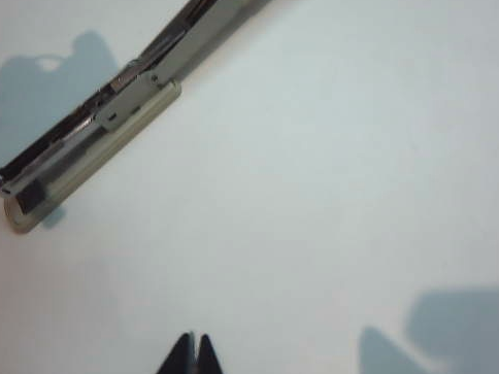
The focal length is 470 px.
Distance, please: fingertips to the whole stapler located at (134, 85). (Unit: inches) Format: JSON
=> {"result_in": 10.0}
